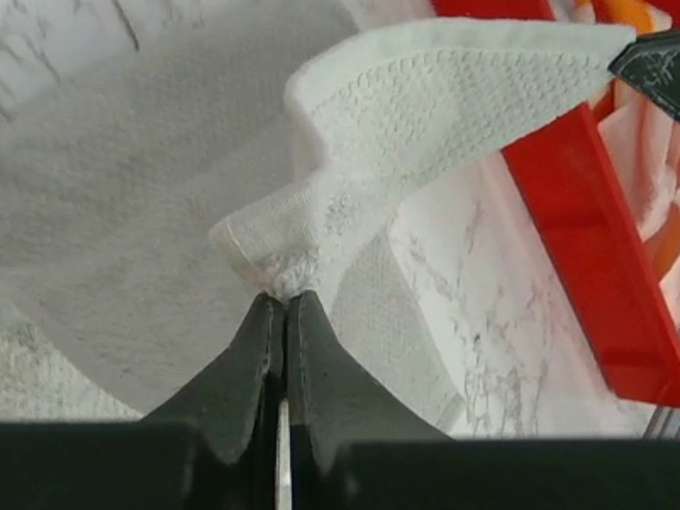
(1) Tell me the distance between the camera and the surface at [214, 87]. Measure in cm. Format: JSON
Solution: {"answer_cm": 31.1}
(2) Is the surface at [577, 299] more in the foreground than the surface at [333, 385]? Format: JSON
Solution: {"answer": false}
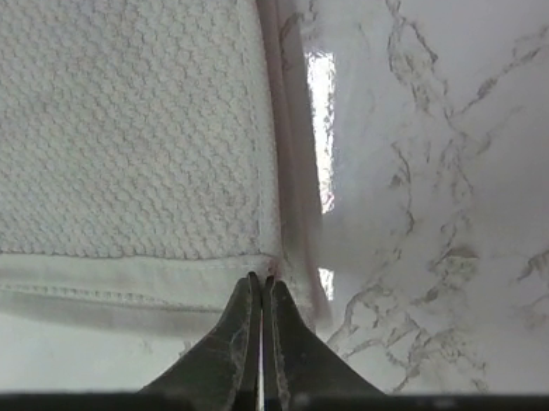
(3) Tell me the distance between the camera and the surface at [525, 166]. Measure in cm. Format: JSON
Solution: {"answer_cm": 13.1}
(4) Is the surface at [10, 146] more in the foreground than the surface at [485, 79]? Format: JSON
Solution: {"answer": false}
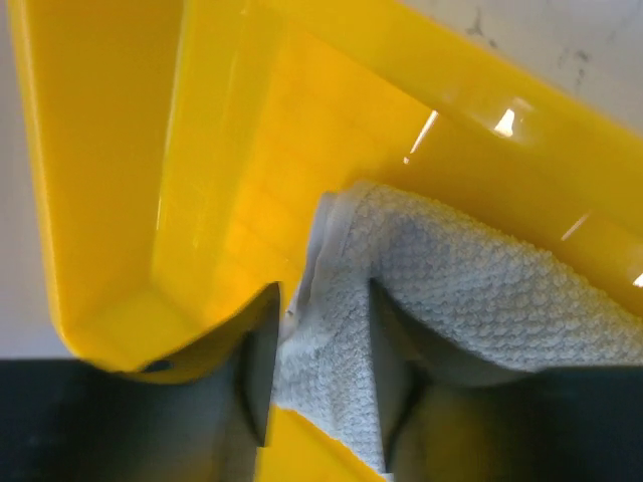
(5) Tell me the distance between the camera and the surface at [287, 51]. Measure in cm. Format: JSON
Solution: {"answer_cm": 14.6}
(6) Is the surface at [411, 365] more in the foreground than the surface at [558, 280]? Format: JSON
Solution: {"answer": true}
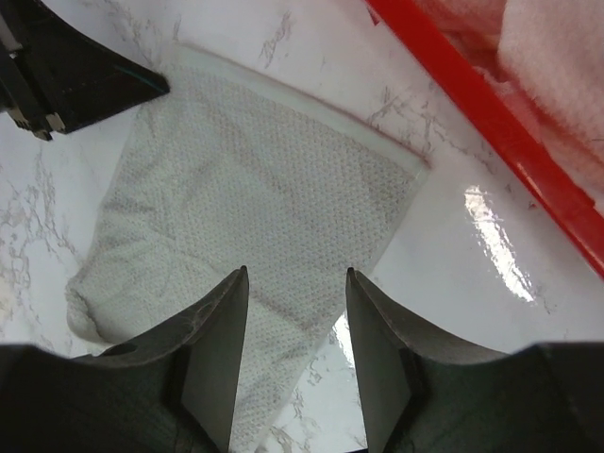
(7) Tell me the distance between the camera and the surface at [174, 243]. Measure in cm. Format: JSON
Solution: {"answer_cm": 30.8}
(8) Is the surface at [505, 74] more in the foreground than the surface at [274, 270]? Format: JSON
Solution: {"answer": true}
